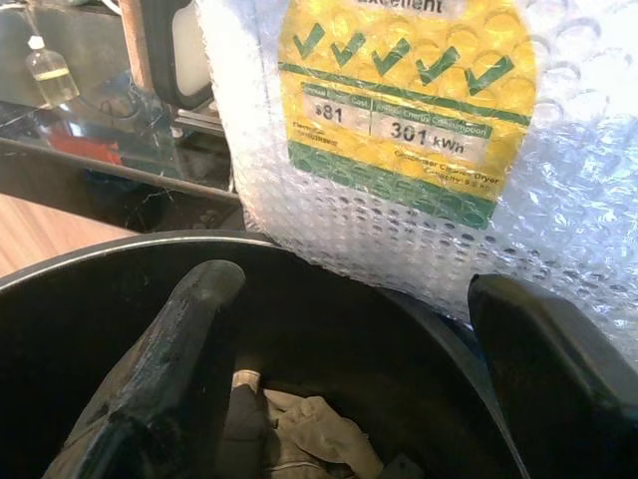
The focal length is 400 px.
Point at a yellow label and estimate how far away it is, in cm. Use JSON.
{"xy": [409, 95], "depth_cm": 12.8}
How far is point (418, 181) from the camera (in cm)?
15.0
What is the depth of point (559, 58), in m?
0.103
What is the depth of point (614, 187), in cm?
11.8
